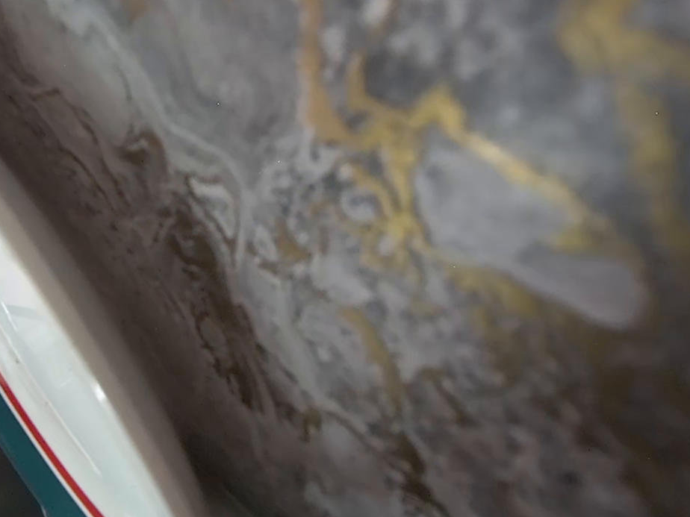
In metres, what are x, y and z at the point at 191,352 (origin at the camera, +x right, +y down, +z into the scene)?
(-0.025, 0.014, 0.078)

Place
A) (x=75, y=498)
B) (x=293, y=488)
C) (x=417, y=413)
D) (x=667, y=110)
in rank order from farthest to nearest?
(x=75, y=498)
(x=293, y=488)
(x=417, y=413)
(x=667, y=110)

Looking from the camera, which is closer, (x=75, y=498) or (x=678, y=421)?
(x=678, y=421)

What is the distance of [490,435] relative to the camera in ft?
0.160

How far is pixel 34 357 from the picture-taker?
13.4 cm

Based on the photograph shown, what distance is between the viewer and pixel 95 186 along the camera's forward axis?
0.072 meters

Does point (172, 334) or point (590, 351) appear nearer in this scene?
point (590, 351)

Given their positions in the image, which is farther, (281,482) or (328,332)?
(281,482)

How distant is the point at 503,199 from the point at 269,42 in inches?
0.86

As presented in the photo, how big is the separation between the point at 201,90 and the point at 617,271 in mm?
37

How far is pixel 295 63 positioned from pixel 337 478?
1.99 inches

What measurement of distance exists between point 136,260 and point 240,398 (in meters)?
0.026

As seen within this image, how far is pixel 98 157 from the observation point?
0.067 metres

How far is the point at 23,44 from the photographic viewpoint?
0.065 m

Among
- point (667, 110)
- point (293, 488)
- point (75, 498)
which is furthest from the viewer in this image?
point (75, 498)

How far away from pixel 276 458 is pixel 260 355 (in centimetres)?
2.0

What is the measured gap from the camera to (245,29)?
0.141 feet

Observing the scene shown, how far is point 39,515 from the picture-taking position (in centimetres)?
19.5

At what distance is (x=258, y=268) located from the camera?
5.8 centimetres

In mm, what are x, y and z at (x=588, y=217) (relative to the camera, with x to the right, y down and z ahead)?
(14, -2, 36)

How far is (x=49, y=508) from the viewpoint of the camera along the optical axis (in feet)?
0.569

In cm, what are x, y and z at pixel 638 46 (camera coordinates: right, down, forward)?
(1.4, -1.0, 3.0)

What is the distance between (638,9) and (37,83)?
7.2 centimetres
